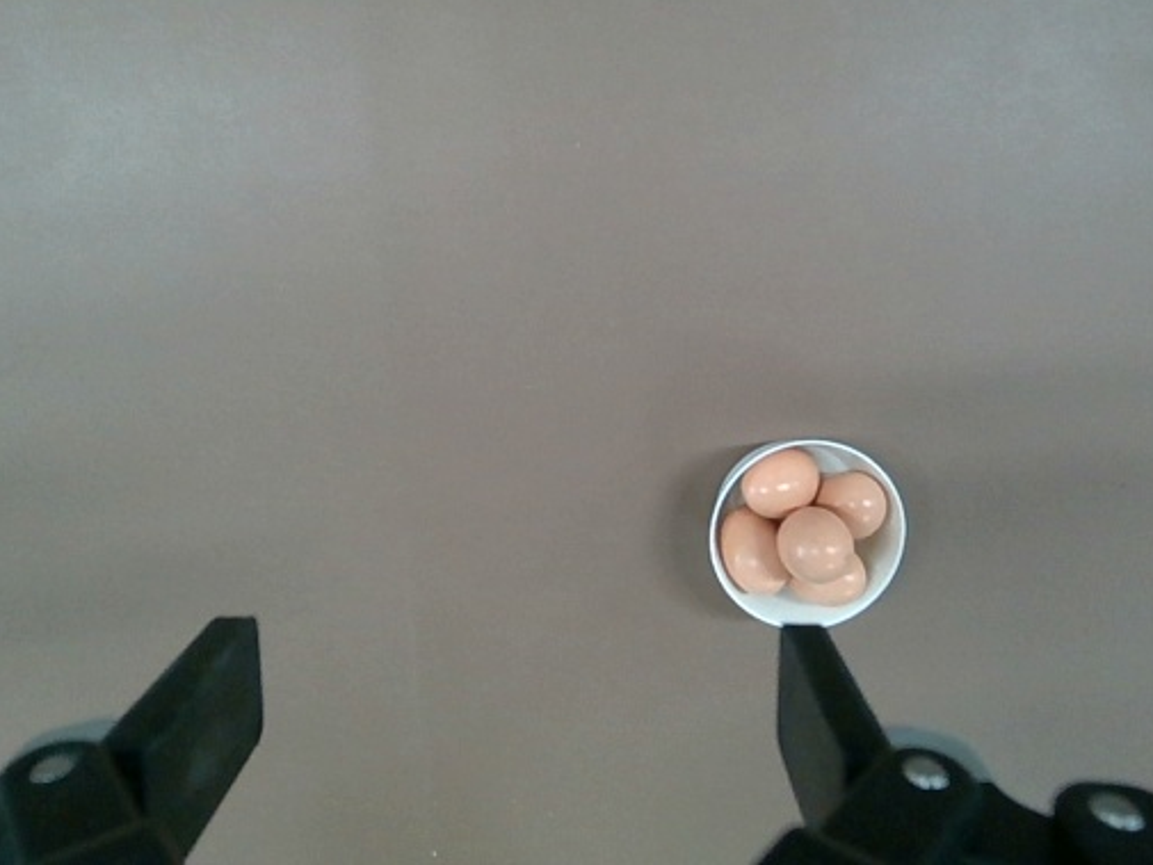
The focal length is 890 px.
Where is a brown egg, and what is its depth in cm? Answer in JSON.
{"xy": [779, 487], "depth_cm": 52.7}
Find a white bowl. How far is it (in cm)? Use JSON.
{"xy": [882, 551], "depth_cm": 54.5}
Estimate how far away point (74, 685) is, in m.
0.575
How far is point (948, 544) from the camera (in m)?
0.580
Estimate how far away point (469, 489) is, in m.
0.567
